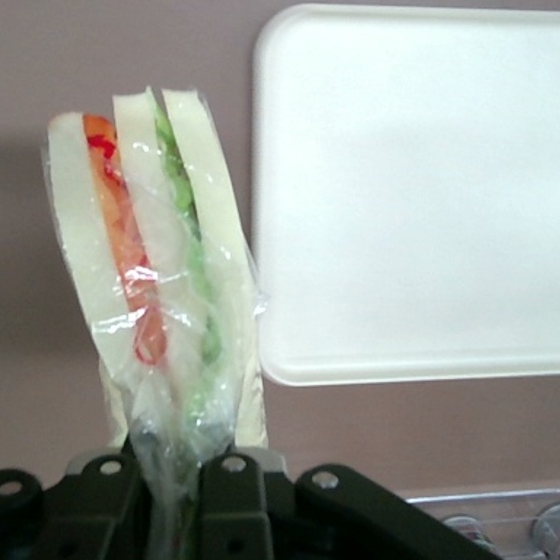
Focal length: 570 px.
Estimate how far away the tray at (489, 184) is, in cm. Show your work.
Real size ≈ 27.3 cm
Opposite edges: (487, 10), (487, 376)
Size in the image = 376 − 10 = 366 px
Distance from the camera = focal length × real size ÷ size in the image = 570 × 27.3 ÷ 366 = 42.5 cm
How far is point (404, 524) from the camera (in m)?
0.097
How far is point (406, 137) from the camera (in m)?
0.388
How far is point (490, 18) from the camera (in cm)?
37.1
